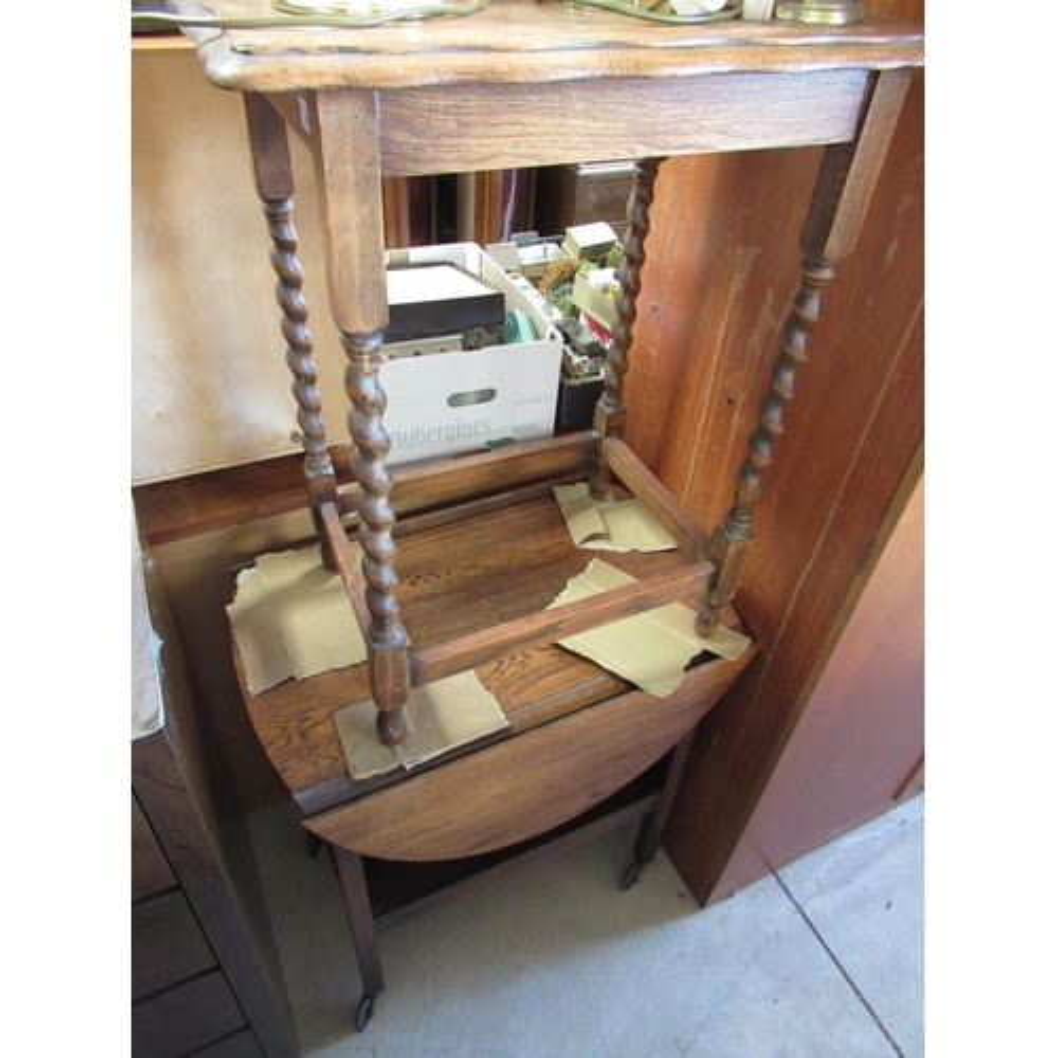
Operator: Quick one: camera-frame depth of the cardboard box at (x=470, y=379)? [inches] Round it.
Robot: That's 66 in.
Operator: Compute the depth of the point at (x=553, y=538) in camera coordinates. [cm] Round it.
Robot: 178 cm from the camera.
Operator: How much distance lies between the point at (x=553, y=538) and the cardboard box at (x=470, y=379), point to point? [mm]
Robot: Roughly 317 mm.
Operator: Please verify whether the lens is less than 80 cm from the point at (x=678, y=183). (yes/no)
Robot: no
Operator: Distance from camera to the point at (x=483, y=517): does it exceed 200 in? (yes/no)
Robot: no
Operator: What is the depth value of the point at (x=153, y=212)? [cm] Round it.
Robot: Close to 142 cm.
